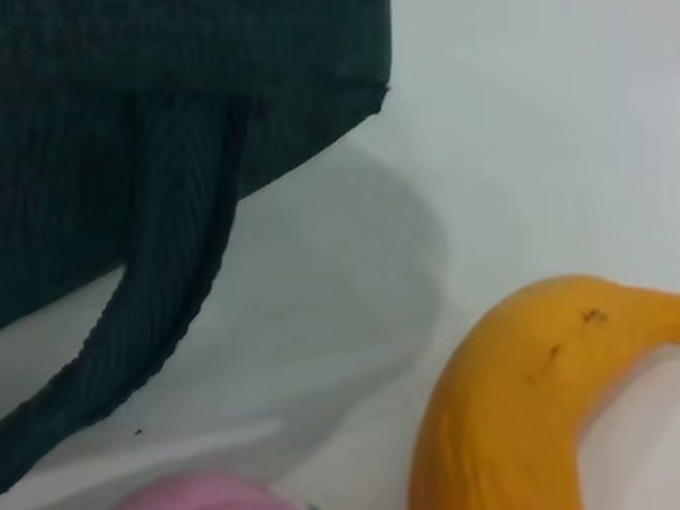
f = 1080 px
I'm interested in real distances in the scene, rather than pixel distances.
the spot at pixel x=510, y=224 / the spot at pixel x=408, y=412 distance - 7.8 centimeters
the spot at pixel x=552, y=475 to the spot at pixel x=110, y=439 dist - 10.1 centimeters
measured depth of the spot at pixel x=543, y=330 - 25.7 centimeters
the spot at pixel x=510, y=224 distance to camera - 32.2 centimeters
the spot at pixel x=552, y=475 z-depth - 23.1 centimeters
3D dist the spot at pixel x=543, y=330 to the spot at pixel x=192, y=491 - 9.4 centimeters
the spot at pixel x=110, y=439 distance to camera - 25.3 centimeters
